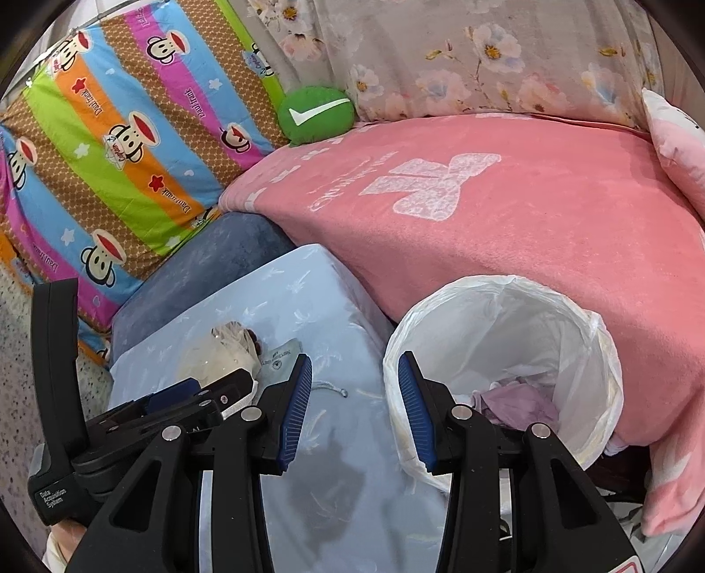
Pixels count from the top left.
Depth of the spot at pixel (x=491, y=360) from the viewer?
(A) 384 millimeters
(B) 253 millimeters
(A) 384 millimeters
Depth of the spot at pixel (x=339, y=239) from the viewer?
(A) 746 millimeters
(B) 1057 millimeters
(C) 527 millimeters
(C) 527 millimeters
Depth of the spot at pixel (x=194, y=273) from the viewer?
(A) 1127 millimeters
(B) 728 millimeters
(B) 728 millimeters
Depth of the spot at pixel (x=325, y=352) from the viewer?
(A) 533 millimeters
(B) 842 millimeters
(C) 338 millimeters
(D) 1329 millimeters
(C) 338 millimeters
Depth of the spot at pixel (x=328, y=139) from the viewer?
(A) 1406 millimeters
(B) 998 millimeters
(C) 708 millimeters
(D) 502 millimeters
(B) 998 millimeters
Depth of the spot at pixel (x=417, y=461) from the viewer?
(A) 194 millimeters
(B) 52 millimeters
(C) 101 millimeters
(A) 194 millimeters
